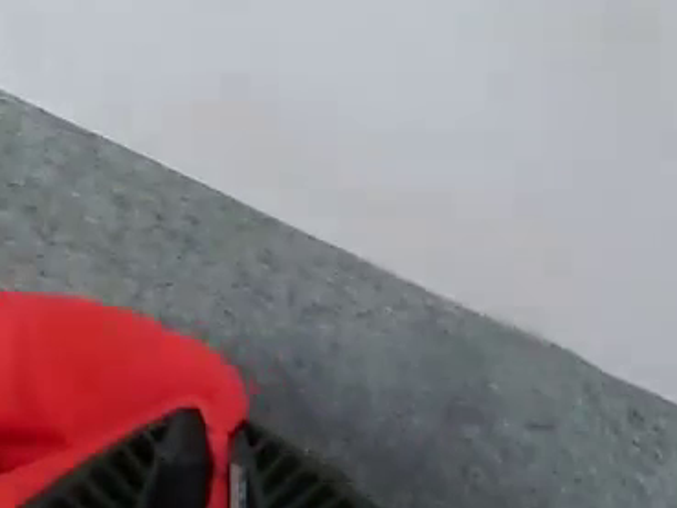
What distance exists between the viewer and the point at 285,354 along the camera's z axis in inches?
12.71

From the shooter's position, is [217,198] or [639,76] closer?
[639,76]

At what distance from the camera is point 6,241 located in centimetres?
30.7

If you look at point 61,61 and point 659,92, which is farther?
point 61,61

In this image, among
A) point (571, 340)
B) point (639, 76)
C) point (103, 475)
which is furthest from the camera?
point (571, 340)

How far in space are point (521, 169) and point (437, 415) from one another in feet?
0.333

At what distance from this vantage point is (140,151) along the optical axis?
1.146ft

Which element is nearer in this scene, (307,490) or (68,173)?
(307,490)

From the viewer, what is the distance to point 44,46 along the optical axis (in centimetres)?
33.3

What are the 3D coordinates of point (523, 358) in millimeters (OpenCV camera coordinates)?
(79, 45, 362)

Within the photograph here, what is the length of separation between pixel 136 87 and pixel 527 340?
199 mm

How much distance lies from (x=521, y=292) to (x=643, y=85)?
0.376ft

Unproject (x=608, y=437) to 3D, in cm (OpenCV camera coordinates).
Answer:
(11.2, 7.7, 35.6)

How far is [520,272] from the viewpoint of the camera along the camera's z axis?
1.158ft

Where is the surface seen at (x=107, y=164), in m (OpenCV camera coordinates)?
(-0.096, -0.038, 0.340)

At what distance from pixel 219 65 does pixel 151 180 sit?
61 mm

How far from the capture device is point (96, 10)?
310mm

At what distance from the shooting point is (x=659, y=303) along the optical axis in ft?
1.125

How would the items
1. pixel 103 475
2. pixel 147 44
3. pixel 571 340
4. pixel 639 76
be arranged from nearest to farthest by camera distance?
pixel 103 475 → pixel 639 76 → pixel 147 44 → pixel 571 340

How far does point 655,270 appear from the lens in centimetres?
33.0

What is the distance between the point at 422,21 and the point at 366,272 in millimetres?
119

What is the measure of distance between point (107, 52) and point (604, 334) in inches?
9.35

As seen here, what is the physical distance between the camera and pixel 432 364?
0.344 meters
